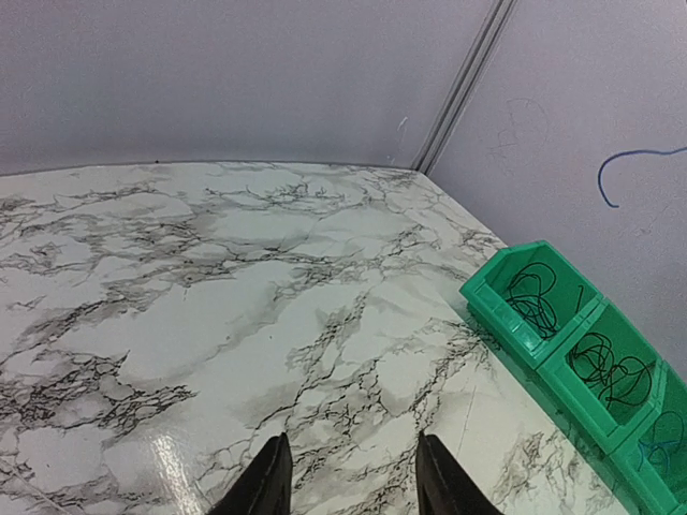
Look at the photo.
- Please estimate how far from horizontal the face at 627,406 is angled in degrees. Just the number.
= 89
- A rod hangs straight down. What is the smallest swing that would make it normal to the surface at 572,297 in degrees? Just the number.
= 85
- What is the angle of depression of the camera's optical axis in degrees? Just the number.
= 34
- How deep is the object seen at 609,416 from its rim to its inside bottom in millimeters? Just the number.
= 76
